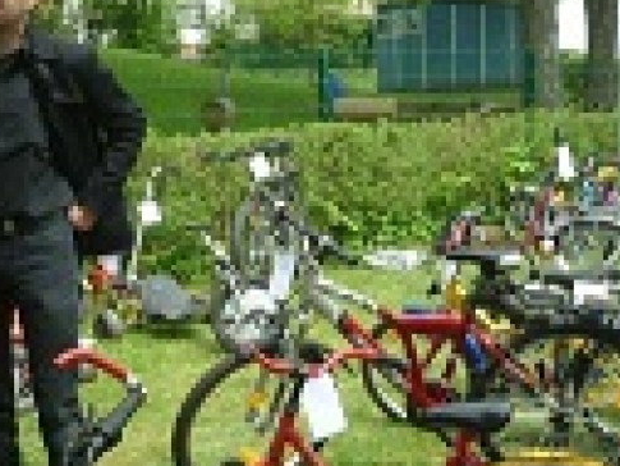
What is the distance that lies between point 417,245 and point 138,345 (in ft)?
11.9

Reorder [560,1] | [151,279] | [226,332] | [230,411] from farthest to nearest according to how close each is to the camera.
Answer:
[560,1]
[151,279]
[226,332]
[230,411]

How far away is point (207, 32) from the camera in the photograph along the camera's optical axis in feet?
106

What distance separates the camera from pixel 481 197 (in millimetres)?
11787

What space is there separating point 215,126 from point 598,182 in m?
3.17

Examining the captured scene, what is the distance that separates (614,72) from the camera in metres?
14.6

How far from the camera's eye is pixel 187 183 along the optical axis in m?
9.64

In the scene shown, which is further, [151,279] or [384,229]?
[384,229]

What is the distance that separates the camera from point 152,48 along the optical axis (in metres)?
34.1

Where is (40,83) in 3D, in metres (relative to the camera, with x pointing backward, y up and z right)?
(-4.34, 0.44, -0.79)

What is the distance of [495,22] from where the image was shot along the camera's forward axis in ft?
64.2

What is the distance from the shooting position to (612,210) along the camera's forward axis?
28.7ft

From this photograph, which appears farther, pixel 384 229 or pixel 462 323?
pixel 384 229

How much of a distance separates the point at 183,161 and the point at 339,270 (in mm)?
1319

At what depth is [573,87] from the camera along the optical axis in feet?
52.3

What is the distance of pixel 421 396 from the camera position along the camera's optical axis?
4.83 meters

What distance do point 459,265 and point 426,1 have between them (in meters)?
16.3

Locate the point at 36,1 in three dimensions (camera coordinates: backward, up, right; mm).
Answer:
(-4247, 664, -787)

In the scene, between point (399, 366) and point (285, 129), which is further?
point (285, 129)

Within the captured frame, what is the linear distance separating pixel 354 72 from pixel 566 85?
2.76m

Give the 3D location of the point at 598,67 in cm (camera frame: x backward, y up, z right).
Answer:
(-1530, 172, 301)

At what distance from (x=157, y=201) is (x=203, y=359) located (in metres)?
2.01

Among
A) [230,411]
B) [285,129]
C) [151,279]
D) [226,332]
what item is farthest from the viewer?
[285,129]
